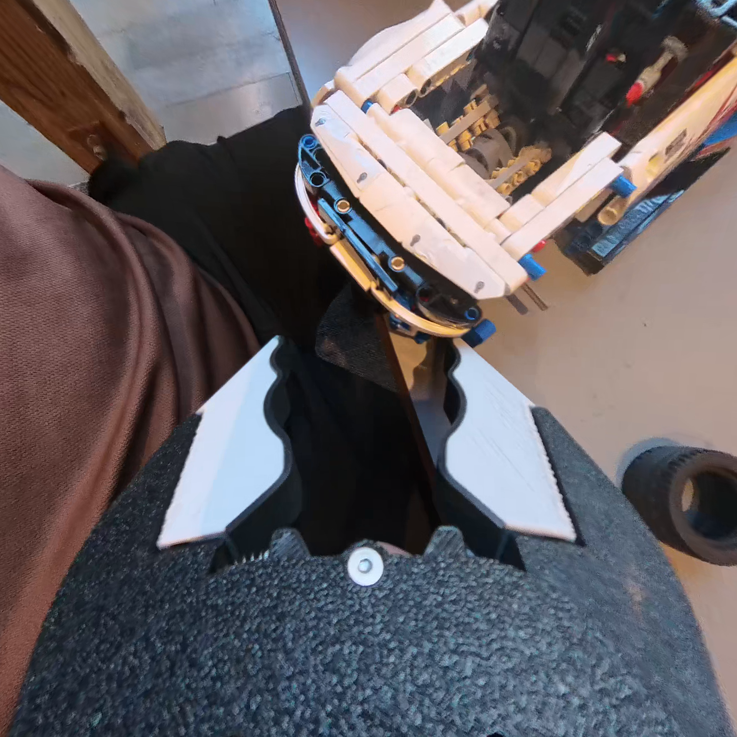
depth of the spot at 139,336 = 14.6 centimeters
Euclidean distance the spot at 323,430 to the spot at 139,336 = 12.8 centimeters
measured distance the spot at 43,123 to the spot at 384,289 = 103.6 centimeters
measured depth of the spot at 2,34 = 53.5 centimeters
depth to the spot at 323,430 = 23.0 centimeters
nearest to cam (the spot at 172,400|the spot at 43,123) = the spot at 172,400
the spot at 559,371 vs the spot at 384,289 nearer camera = the spot at 384,289
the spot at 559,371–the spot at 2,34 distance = 100.6 centimeters
